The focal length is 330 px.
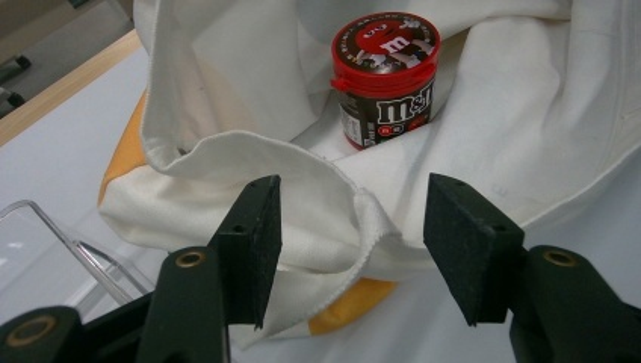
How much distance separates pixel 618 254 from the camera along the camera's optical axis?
0.572 ft

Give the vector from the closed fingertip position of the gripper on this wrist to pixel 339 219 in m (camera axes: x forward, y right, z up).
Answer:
(0.034, -0.002, -0.011)

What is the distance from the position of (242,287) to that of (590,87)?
236 mm

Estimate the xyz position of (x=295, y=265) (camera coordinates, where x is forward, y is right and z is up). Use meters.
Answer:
(0.152, -0.011, -0.039)

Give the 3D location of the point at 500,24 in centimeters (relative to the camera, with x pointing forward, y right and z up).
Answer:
(22.9, 12.8, 11.0)

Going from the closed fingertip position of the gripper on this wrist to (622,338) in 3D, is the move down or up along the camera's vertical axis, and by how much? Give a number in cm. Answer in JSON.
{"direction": "down", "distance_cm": 1.7}

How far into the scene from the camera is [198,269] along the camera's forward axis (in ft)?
0.211

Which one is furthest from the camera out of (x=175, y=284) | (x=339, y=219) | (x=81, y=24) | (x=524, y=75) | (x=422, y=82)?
(x=81, y=24)

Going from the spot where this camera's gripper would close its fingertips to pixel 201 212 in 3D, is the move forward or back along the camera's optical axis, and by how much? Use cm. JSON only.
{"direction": "forward", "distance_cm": 3.7}

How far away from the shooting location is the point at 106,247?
0.764 feet

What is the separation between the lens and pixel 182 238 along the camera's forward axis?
0.156m

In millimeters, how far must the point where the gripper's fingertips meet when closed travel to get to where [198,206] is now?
78

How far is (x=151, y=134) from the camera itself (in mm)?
149

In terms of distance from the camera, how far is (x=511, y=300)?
71 millimetres

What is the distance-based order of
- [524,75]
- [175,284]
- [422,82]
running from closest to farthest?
[175,284]
[422,82]
[524,75]

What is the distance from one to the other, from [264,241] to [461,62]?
0.199m

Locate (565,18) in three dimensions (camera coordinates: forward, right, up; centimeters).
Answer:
(23.5, 17.8, 11.7)

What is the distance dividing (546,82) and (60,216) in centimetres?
36.6

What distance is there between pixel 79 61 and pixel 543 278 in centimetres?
203.8

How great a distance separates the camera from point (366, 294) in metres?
0.170

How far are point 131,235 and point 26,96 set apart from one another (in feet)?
6.072

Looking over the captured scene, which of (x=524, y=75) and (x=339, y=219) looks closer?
(x=339, y=219)

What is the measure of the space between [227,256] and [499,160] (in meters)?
0.177

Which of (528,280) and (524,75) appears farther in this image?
(524,75)

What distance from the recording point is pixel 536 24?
23.0 centimetres

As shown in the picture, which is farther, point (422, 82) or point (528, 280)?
point (422, 82)

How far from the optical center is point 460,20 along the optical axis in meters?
0.237
